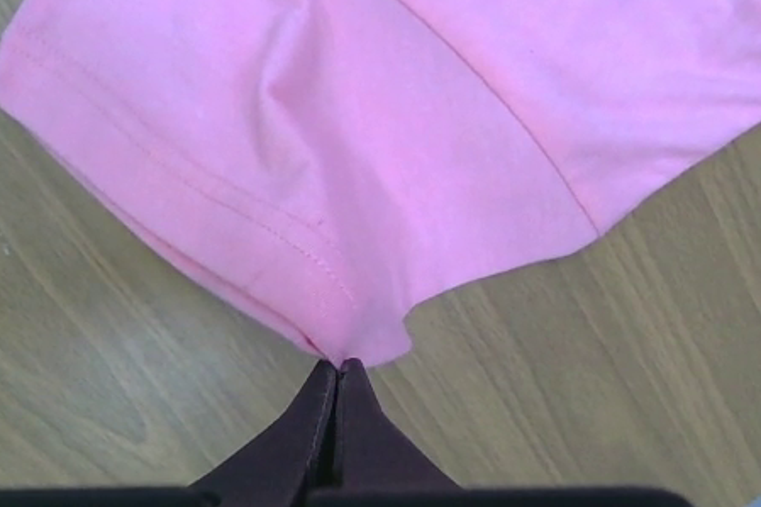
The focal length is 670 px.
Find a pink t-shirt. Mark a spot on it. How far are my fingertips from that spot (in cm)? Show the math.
Where the fingertips would meet: pixel (338, 374), depth ~ 14.9 cm
Pink t-shirt: pixel (358, 95), depth ~ 22.7 cm
Forward = object depth - fingertip depth = 22.7 - 14.9 = 7.8 cm
Right of the fingertips ~ 0.4 cm
Down from the fingertips ~ -8.5 cm
Total distance = sqrt(forward**2 + right**2 + down**2) = sqrt(7.8**2 + 0.4**2 + (-8.5)**2) = 11.5 cm
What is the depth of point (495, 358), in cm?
26.4
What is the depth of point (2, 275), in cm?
21.9
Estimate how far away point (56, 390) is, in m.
0.232
